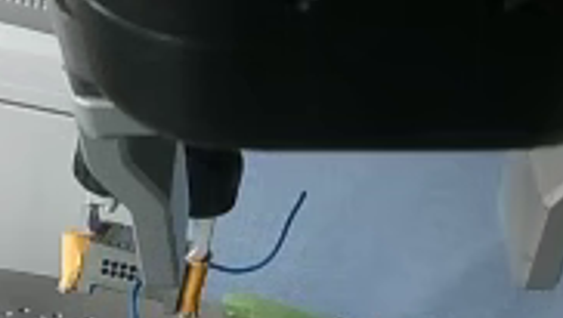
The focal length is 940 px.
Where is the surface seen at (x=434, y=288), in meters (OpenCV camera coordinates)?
(0.130, 0.110, 0.792)

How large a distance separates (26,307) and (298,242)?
292 millimetres

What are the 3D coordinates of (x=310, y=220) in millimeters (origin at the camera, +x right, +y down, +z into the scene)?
(27, 57, 854)

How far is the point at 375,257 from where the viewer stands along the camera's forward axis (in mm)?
822

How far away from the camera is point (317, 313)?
2.397 feet

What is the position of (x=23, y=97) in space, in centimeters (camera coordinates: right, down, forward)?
(-28.6, -6.8, 104.9)

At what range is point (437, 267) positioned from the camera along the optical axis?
826 mm

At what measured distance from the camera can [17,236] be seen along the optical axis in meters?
1.084

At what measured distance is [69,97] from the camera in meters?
1.067

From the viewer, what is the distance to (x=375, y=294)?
77.0 centimetres

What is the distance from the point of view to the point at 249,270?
2.449 ft

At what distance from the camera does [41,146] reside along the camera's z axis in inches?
41.83

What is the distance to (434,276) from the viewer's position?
2.664 ft
